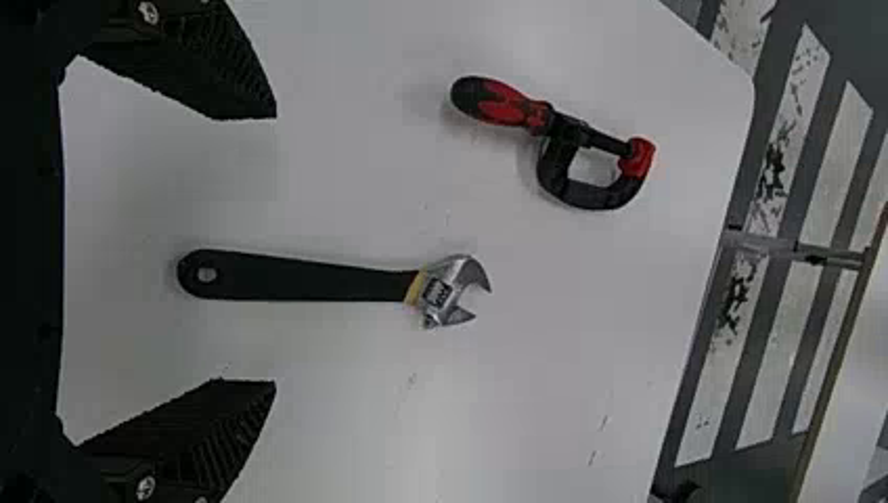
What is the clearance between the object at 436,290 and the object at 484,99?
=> 8 cm
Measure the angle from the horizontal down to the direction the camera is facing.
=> 54°
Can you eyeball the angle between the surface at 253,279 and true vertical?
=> 88°
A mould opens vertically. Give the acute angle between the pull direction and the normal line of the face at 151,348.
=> 0°
